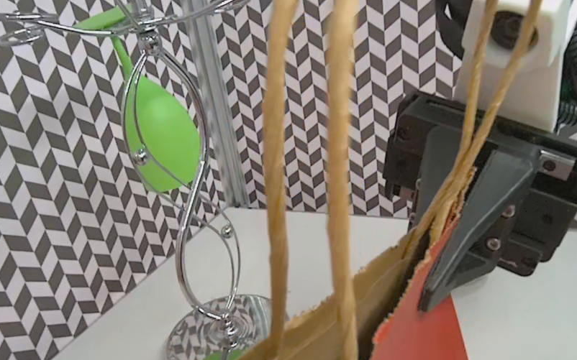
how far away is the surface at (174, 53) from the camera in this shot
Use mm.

It's 795mm away.

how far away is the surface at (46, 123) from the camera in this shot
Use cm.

Maybe 57.6cm.

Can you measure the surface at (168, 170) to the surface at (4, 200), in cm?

My estimate is 19.9cm.

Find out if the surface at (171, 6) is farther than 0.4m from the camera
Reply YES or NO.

YES

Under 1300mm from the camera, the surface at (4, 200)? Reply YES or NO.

YES

